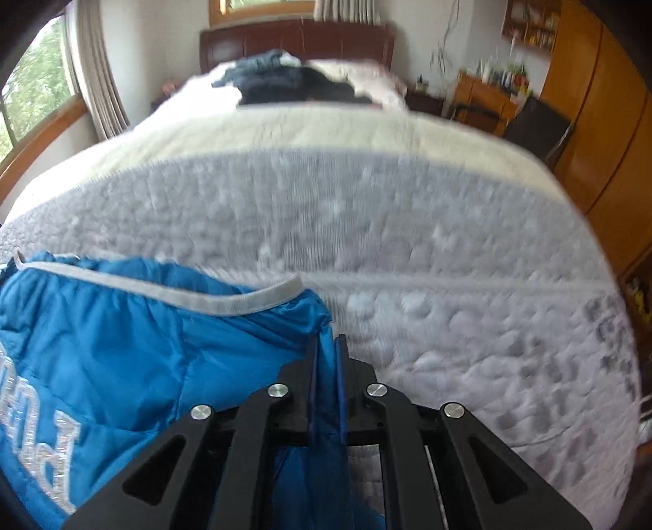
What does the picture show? A black two-jawed gripper is at a blue fabric item with grey trim beside a large bed in a bedroom with wooden furniture.
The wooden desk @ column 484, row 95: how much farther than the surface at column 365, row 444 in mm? 1310
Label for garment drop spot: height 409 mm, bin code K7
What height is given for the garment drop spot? The height given for the garment drop spot is 409 mm.
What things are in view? In view are a bed with a quilted grey cover, a blue fabric item with grey trim, dark clothing, a wooden desk, a black chair, curtains, windows and a black gripper.
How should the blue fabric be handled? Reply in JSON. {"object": "blue fabric item", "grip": "pinch a fold of the cloth", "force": "gentle", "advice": "lift slowly and avoid snagging the grey trim"}
